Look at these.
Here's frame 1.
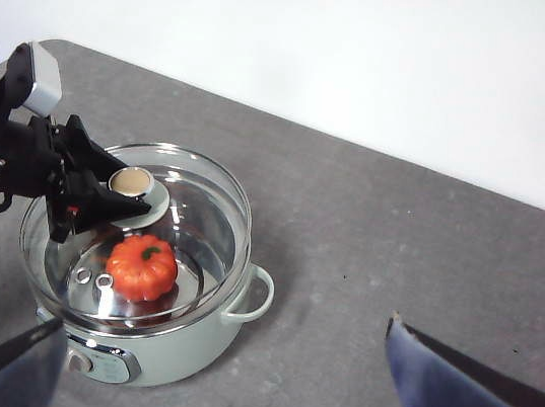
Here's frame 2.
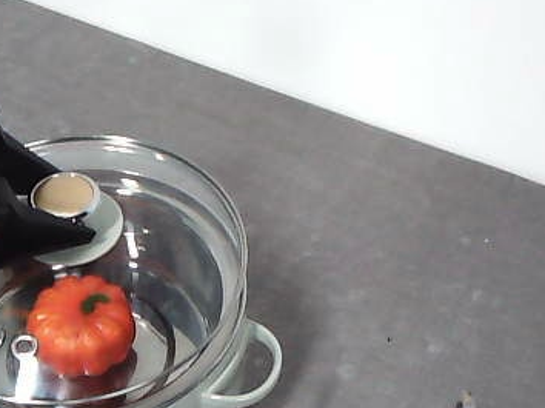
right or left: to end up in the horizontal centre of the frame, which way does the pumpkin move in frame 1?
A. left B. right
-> B
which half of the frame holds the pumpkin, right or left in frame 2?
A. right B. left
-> B
